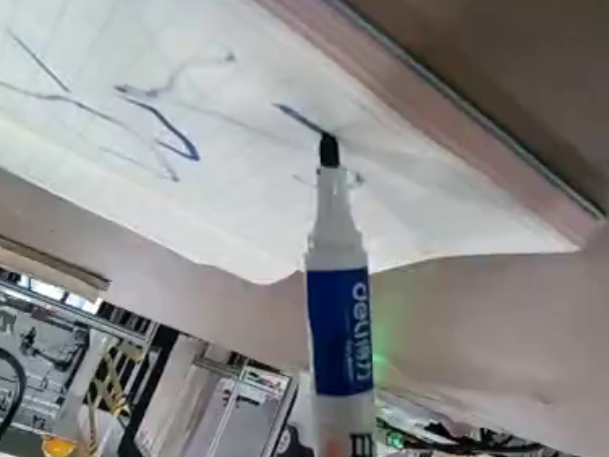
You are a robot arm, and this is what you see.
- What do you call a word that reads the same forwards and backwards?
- A palindrome
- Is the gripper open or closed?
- The gripper's jaws aren't visible in this photo, so I can't tell whether it is open or closed.
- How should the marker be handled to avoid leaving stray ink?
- Hold it by the barrel and keep the exposed tip away from anything you don't want marked.
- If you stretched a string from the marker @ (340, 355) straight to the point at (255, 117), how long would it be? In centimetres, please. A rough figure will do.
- around 6 cm
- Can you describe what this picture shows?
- A white marker with a blue label is touching its dark tip to white paper with several dark ink strokes, with a brownish surface around it and workshop-like equipment in the background.
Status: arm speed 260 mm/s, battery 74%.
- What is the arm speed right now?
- The arm speed is 260 mm/s.
